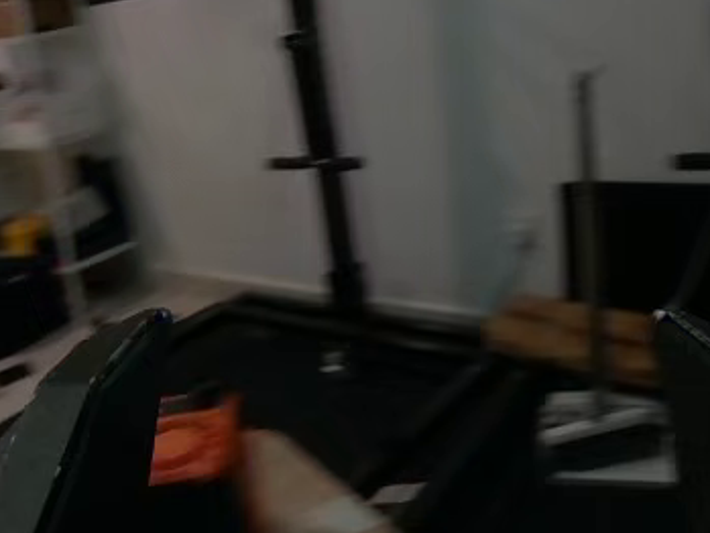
What distance is point [133, 438] from the camera at? No need to be exact.
Answer: Roughly 91 mm from the viewpoint.
How far is point [70, 468] from where the picture was taken? No need to be exact.
Answer: I'd say 75 mm.
Looking at this photo, what's the depth of point [13, 517]? No need to be exact.
Answer: Around 69 mm.
